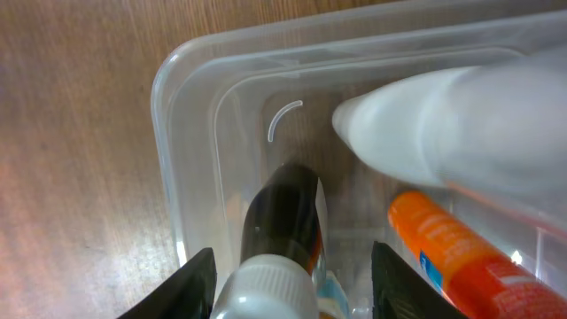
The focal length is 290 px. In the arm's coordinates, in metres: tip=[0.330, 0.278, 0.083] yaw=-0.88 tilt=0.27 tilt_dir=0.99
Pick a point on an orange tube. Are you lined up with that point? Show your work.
Orange tube: at (489, 287)
Where the gripper would land: (293, 188)
Offset right in the picture ≈ 0.070 m
Offset up in the picture ≈ -0.009 m
Picture right, in the arm's axes = (cos(yaw), sin(yaw)) = (cos(-0.88), sin(-0.88)) = (0.637, -0.771)
Picture up, in the arm's axes = (-sin(yaw), cos(yaw)) = (0.771, 0.637)
Move = offset right × picture right + offset up × picture up = 0.070 × (0.637, -0.771) + (-0.009) × (0.771, 0.637) = (0.038, -0.060) m
Target = tip + move = (0.330, 0.278) + (0.038, -0.060) = (0.368, 0.218) m
Length of the move = √(0.038² + (-0.060)²) = 0.071 m
Lined up (within 0.02 m)? 0.071 ≥ 0.02, so no
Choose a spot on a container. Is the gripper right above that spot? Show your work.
Container: at (252, 84)
Where the gripper would land: (293, 188)
Offset right in the picture ≈ -0.026 m
Offset up in the picture ≈ 0.064 m
Picture right, in the arm's axes = (cos(yaw), sin(yaw)) = (cos(-0.88), sin(-0.88)) = (0.637, -0.771)
Picture up, in the arm's axes = (-sin(yaw), cos(yaw)) = (0.771, 0.637)
Move = offset right × picture right + offset up × picture up = -0.026 × (0.637, -0.771) + 0.064 × (0.771, 0.637) = (0.033, 0.061) m
Target = tip + move = (0.330, 0.278) + (0.033, 0.061) = (0.363, 0.339) m
Length of the move = √(0.033² + 0.061²) = 0.069 m
Lined up (within 0.02 m)? 0.069 ≥ 0.02, so no
